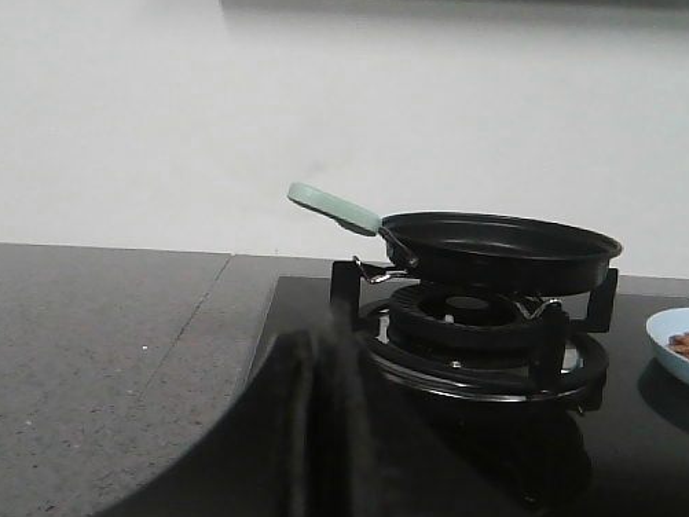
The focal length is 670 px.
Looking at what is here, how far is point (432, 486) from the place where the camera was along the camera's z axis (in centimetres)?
7.3

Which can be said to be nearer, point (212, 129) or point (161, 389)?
point (161, 389)

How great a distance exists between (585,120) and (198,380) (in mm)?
508

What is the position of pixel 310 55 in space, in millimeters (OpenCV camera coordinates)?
(-36, -213, 698)

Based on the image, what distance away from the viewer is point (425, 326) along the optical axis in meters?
0.450

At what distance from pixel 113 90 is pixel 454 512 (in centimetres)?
71.3

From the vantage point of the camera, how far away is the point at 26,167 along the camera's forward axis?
72.2 cm

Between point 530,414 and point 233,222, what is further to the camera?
point 233,222

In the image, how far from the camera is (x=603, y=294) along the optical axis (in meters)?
0.524

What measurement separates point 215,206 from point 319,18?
23.0 centimetres

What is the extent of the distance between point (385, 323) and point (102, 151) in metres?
0.404

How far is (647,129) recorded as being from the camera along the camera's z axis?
72.6 cm

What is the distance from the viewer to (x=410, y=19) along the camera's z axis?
2.266ft

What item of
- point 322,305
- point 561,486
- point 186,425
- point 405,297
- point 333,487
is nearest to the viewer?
point 333,487

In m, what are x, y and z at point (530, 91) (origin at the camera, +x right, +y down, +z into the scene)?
(0.196, -0.177, 0.713)

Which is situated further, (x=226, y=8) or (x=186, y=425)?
(x=226, y=8)

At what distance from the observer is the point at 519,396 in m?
0.414

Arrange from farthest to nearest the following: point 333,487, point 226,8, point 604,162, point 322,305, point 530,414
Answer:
point 604,162
point 226,8
point 322,305
point 530,414
point 333,487

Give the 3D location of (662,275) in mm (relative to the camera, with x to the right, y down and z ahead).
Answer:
(353, 18, 770)

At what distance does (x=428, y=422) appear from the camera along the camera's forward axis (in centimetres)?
37.9

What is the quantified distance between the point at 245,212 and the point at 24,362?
33.8 cm

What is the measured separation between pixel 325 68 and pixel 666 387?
44.2cm

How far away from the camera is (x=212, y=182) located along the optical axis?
0.733 m
